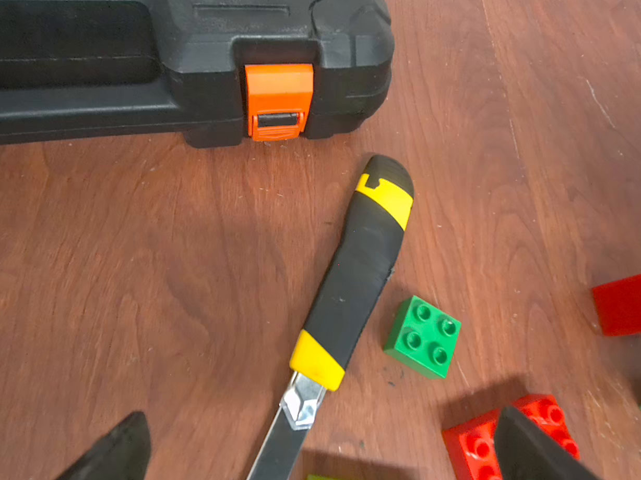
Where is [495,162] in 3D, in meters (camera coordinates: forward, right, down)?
(0.269, 0.137, -0.057)

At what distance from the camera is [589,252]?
257 millimetres

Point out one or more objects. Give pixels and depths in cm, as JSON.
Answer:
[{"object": "yellow-black knife", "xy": [353, 277], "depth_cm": 20.4}]

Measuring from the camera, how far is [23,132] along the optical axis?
0.174m

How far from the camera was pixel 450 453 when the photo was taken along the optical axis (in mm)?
197

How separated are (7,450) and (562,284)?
329 mm

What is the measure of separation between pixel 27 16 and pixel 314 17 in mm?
141

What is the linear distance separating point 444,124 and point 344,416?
21.0 centimetres

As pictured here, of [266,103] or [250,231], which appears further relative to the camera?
[250,231]

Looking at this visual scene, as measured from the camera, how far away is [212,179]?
22.6cm

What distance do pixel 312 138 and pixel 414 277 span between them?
0.360ft

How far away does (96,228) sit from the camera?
205 millimetres

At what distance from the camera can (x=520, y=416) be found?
0.287 feet

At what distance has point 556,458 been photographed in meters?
0.074

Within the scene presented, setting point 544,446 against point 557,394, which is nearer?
point 544,446

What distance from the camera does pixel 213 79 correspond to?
0.565 ft

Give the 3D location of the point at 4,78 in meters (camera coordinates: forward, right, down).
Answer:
(0.190, -0.171, -0.083)
